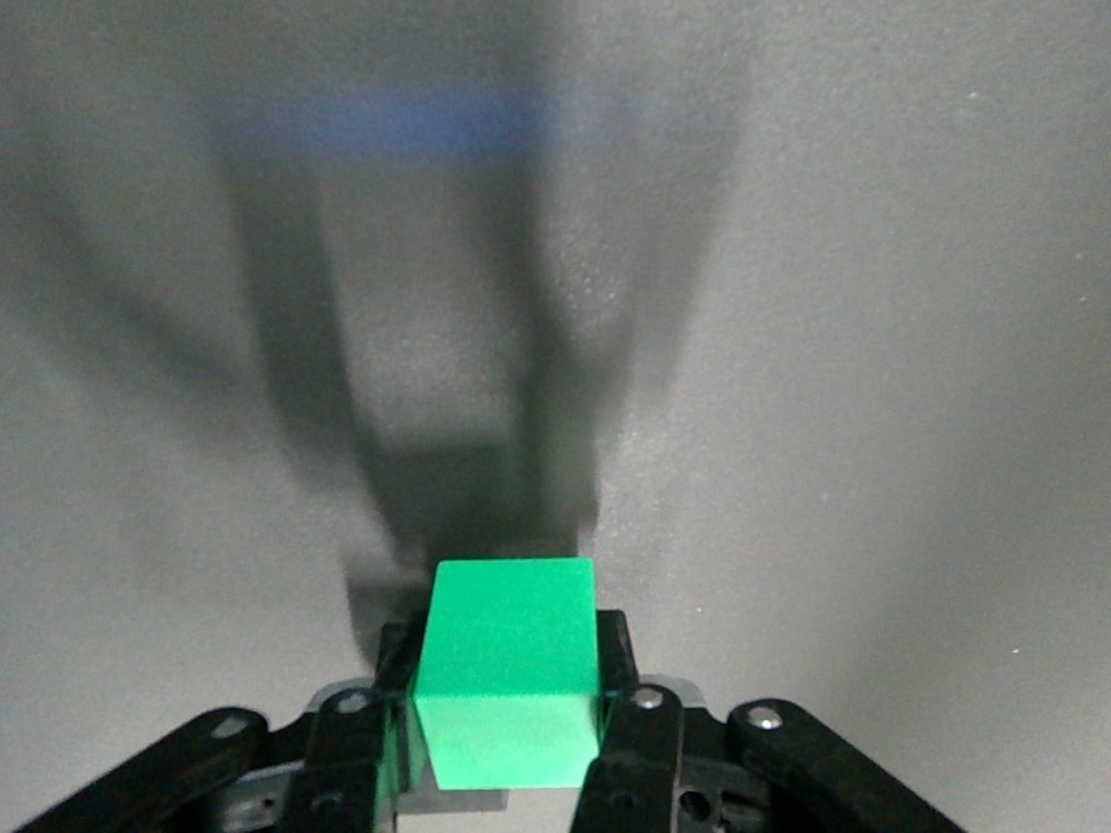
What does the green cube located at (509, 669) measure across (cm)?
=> 3.5 centimetres.
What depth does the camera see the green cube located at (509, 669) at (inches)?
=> 5.1 inches.
